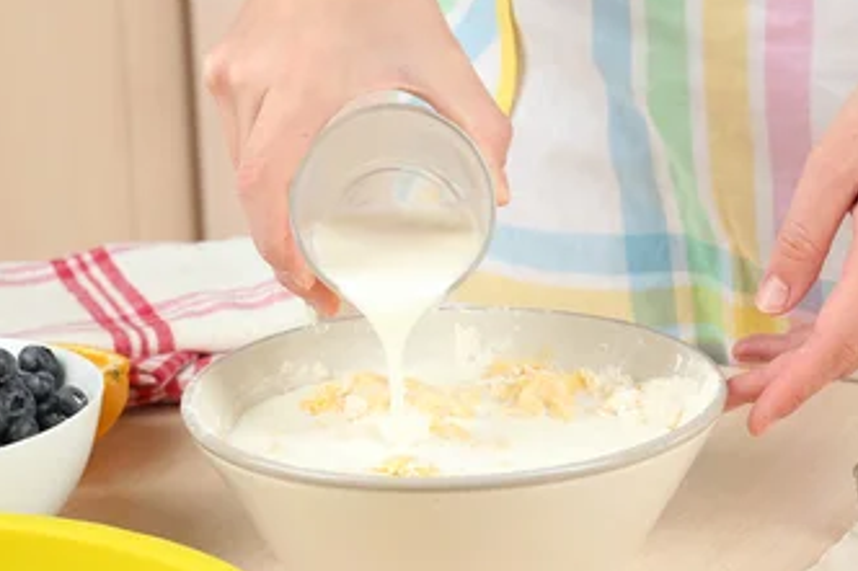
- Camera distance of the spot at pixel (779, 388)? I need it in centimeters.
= 139.3
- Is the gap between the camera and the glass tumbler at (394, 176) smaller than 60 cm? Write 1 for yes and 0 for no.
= 0
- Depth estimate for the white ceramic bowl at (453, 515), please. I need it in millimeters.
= 1287
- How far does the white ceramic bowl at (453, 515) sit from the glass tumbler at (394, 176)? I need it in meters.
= 0.176
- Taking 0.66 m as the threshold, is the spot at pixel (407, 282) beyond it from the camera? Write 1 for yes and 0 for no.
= 1
